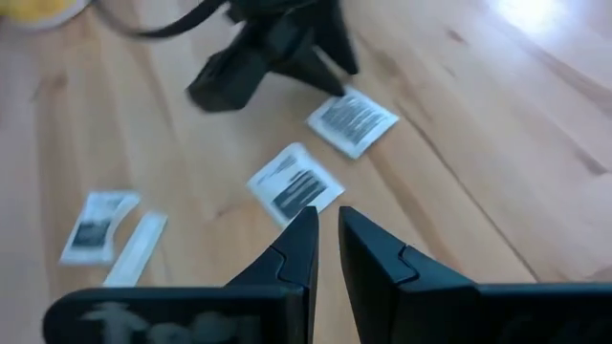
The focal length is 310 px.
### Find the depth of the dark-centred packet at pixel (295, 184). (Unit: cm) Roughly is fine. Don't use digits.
twenty-three centimetres

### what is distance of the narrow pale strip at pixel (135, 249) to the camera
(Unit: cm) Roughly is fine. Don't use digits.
twenty-three centimetres

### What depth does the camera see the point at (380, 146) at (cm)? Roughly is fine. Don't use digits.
twenty-four centimetres

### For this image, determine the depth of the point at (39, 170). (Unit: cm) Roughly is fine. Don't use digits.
twenty-seven centimetres

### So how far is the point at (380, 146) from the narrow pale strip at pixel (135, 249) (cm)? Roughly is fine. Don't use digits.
twenty centimetres

